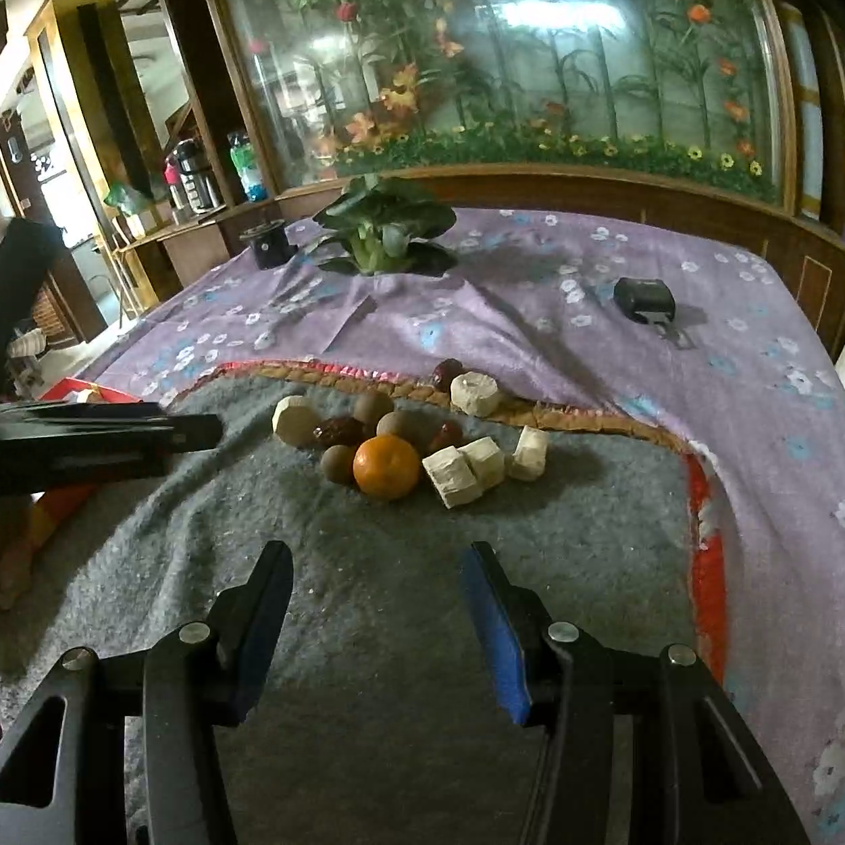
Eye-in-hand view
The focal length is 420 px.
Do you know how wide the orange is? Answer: 3.4 cm.
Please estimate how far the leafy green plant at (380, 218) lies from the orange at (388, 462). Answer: 30.6 cm.
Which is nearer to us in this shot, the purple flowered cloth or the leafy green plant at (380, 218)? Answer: The purple flowered cloth.
